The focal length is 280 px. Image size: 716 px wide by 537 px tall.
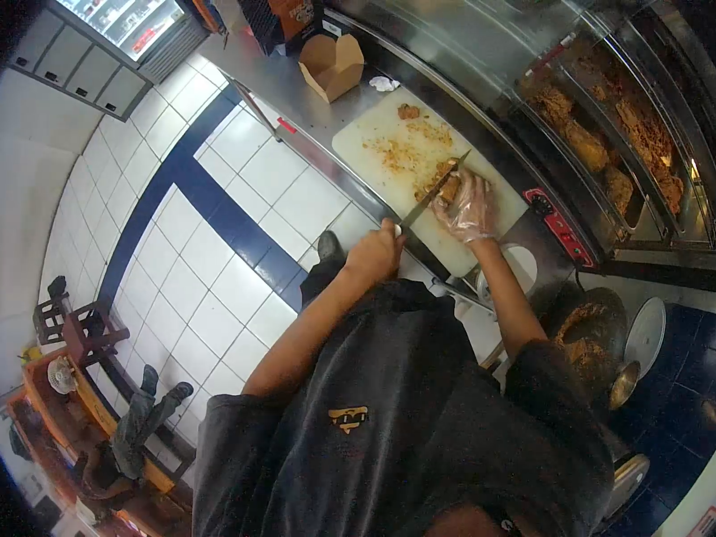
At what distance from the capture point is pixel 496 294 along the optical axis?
44.7cm

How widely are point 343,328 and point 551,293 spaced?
1.806 feet

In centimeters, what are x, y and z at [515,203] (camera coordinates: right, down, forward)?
(33.9, -14.1, 51.5)

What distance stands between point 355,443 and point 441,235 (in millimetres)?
427

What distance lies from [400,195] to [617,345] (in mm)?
744

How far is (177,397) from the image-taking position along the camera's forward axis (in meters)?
1.433

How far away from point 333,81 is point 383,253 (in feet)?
1.394

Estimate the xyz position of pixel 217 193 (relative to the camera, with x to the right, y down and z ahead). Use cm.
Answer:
(-79.2, -41.3, 136.4)

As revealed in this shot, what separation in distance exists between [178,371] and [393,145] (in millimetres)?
1824

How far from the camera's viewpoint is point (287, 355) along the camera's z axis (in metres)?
0.347

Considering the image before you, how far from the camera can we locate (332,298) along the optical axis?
0.388 meters

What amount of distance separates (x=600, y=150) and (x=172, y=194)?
1.854m

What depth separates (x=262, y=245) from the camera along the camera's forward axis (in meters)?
1.376

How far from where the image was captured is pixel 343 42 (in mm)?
457

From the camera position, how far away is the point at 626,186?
0.981ft

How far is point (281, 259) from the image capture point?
1390 millimetres

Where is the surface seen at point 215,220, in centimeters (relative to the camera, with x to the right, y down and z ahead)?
(-78.8, -26.2, 136.2)

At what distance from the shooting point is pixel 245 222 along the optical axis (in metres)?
1.374
